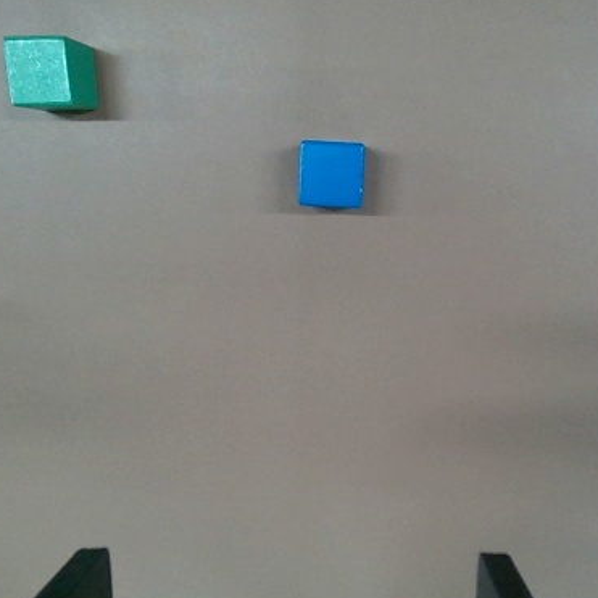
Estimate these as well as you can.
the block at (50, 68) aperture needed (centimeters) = 6.5
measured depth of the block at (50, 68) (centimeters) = 47.3
